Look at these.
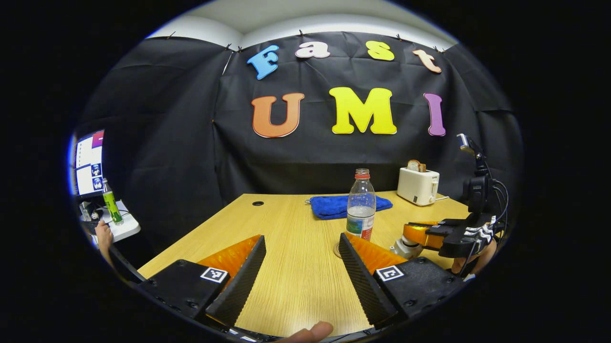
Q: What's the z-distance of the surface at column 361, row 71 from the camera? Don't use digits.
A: Sixty-two centimetres.
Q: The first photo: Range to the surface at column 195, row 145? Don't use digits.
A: Sixty centimetres.
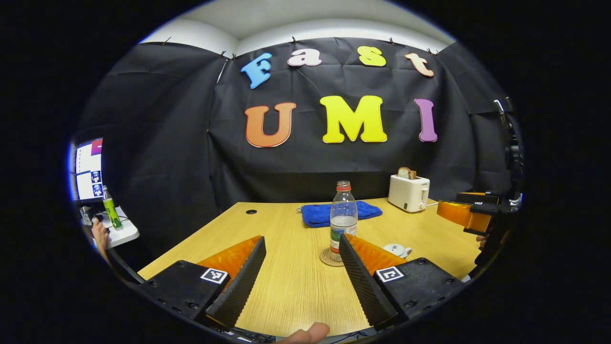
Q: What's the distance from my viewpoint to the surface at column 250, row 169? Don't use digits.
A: Seventy-five centimetres.
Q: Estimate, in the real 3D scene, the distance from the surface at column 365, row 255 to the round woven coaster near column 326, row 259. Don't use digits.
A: Twenty-six centimetres.
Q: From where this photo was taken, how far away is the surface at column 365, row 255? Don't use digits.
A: Ten centimetres.
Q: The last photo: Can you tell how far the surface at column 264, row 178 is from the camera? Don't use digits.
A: Seventy-six centimetres.
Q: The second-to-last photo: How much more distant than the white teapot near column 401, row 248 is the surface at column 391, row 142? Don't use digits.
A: Forty-five centimetres.
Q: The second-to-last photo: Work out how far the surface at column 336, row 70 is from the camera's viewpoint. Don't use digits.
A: Sixty-four centimetres.
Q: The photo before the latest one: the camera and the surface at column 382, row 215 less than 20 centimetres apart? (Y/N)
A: N.
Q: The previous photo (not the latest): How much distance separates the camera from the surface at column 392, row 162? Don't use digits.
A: Sixty-eight centimetres.
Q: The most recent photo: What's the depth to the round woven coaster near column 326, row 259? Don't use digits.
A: Thirty-one centimetres.
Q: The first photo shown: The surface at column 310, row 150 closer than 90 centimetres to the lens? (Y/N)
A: Y.
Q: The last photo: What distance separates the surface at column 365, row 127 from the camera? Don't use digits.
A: Seventy centimetres.
